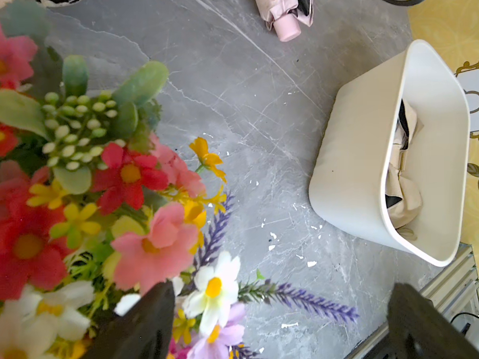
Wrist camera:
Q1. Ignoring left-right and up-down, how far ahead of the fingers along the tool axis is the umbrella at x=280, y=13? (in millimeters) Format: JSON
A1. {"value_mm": 323}

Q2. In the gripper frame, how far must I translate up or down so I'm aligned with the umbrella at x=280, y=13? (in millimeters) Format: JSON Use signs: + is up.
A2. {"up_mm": 74}

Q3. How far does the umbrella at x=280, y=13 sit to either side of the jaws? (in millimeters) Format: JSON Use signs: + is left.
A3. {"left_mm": -3}

